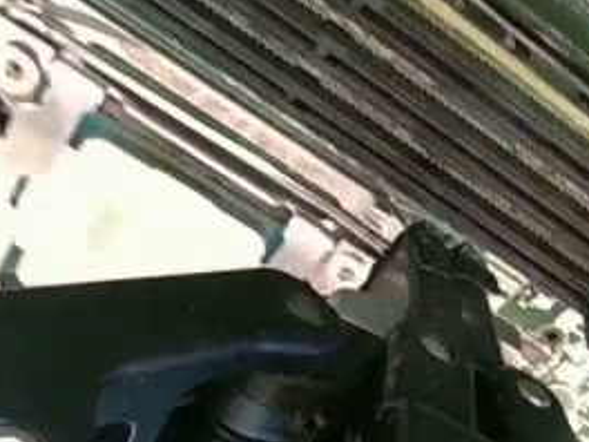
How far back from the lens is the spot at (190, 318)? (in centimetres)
About 9.9 centimetres.
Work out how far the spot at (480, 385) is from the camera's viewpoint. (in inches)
Roughly 4.7 inches from the viewpoint.
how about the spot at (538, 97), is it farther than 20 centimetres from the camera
nope
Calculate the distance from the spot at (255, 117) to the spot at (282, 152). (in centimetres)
roughly 0.8 centimetres
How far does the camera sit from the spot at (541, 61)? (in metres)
The camera is 0.147 metres from the spot at (541, 61).
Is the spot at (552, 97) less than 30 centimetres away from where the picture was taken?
yep
